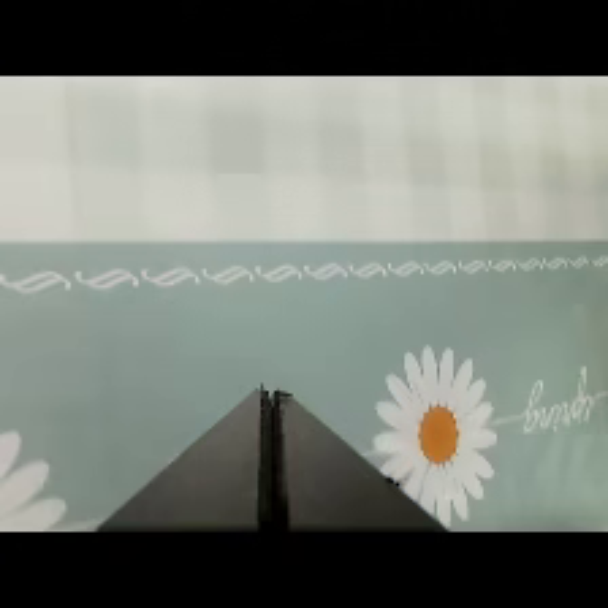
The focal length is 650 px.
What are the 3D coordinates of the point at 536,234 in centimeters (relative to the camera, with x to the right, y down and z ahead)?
(20.6, -6.5, 53.0)

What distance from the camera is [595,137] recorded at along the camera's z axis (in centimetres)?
59.5

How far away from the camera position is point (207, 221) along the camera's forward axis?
360 mm

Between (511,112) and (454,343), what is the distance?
20.4 centimetres

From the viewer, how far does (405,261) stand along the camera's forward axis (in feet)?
1.46

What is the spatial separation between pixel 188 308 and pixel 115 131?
0.10 m

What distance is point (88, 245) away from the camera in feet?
1.05

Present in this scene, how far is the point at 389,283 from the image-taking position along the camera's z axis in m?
0.43

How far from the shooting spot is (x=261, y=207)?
38.1cm

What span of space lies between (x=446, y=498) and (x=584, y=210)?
0.972ft

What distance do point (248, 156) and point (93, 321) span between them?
134mm

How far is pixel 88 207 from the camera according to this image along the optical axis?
32.2cm

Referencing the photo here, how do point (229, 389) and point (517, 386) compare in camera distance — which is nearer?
point (229, 389)

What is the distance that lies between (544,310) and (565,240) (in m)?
0.07

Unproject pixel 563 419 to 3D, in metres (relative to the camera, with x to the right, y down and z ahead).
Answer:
(0.226, 0.085, 0.525)

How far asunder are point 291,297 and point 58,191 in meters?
0.14

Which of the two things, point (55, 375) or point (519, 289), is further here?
point (519, 289)

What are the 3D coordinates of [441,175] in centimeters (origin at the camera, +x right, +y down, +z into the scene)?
(11.4, -10.1, 47.1)

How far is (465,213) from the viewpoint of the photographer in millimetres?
483

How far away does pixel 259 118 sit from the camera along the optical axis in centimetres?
38.5

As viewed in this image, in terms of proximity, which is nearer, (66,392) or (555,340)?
(66,392)
